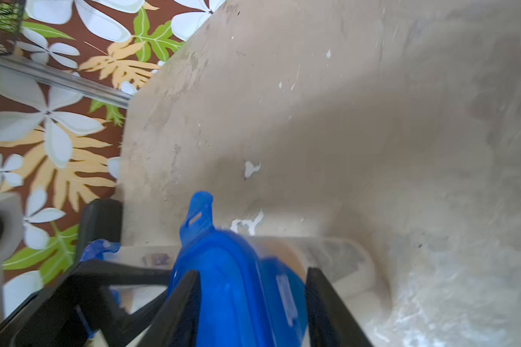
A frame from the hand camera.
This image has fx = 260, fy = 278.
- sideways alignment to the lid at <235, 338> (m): 0.007 left
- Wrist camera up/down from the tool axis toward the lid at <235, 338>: down
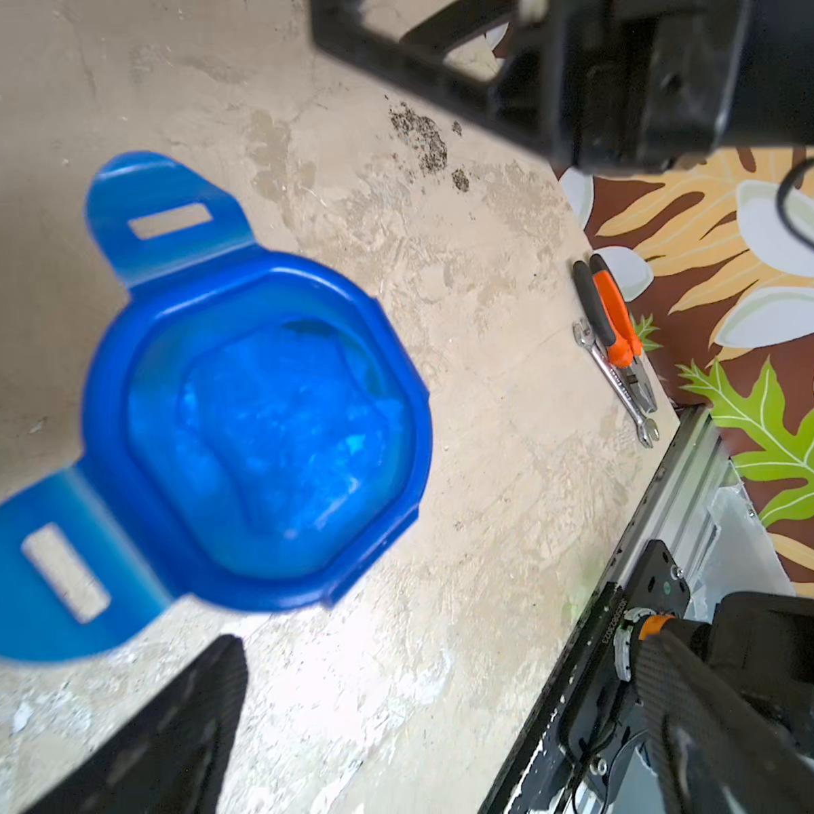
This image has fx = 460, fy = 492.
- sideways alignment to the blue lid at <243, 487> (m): 0.048 left
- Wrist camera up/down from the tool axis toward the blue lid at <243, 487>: up
